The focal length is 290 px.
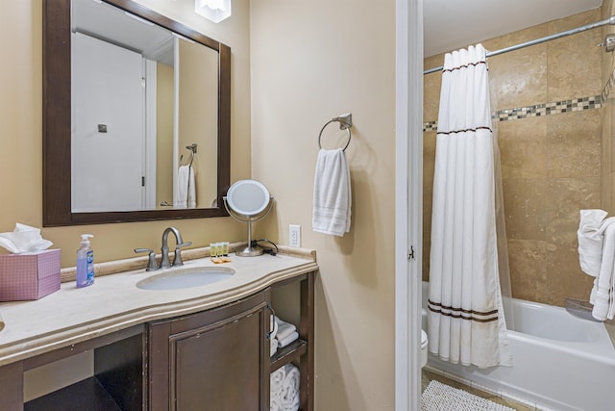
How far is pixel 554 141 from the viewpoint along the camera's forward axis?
2.09 m

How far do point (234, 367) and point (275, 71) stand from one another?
4.74ft

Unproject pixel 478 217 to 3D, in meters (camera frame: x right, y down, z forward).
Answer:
(1.08, 0.07, 1.81)

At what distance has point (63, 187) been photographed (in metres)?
1.08

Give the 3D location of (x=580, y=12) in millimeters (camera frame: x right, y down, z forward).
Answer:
(1874, -1317, 1964)

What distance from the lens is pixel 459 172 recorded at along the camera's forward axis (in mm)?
1897

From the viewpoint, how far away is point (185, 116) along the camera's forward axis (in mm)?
1469

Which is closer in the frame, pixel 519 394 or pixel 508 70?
pixel 519 394

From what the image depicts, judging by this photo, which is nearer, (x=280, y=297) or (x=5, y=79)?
(x=5, y=79)

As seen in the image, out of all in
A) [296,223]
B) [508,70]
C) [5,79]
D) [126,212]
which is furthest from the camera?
[508,70]

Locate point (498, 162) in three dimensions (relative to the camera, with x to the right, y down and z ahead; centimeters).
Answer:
(134, -30, 201)

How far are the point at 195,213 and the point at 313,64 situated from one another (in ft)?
3.18

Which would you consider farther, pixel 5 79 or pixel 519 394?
pixel 519 394

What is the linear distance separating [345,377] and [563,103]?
2.36m

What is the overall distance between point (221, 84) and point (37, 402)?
1554 mm

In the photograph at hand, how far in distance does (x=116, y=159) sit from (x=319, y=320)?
1.19 meters

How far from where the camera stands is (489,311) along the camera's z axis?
178cm

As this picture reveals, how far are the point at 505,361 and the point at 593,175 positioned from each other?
1388mm

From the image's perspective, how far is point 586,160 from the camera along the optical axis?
1.97 meters

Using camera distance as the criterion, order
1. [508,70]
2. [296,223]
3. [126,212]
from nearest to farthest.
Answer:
[126,212]
[296,223]
[508,70]

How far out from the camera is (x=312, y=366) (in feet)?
4.75

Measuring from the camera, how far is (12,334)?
65 centimetres

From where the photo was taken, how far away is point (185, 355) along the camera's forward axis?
2.86 feet
